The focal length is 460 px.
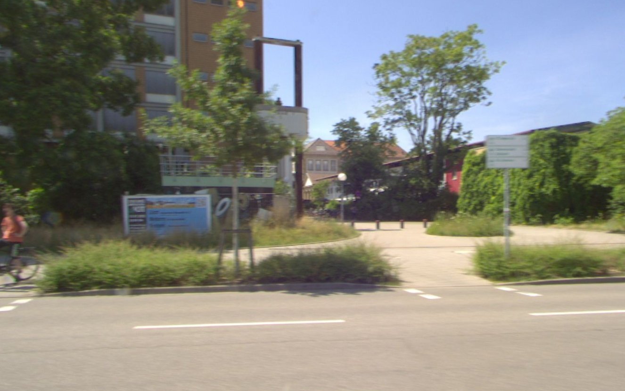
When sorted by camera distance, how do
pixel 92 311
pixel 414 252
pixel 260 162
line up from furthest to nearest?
1. pixel 414 252
2. pixel 260 162
3. pixel 92 311

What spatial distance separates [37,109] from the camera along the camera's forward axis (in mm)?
19763

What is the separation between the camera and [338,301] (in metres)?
8.51

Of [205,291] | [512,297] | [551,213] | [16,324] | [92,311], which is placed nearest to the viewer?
[16,324]

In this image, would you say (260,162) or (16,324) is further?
(260,162)

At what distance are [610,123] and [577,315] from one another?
1752cm

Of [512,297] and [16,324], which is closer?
[16,324]

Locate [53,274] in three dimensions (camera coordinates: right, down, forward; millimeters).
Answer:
(-5397, 1600, 10152)

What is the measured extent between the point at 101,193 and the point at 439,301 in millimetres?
22640

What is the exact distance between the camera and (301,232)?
19.5 metres

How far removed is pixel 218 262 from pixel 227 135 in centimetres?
277

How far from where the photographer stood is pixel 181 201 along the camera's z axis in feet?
64.3

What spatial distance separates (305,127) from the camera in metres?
27.9

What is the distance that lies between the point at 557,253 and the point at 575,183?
20.5 metres

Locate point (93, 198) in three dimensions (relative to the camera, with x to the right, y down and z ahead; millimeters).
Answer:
(-11684, 188, 26126)

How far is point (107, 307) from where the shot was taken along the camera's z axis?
335 inches

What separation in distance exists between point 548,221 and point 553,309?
2378 centimetres

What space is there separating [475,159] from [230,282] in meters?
28.7

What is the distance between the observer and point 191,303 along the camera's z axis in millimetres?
8684

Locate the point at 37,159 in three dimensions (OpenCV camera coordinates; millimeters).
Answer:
(-10888, -1332, 19673)

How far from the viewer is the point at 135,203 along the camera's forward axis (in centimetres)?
1954

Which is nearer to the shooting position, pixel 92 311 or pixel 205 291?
pixel 92 311

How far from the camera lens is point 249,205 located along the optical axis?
2112cm
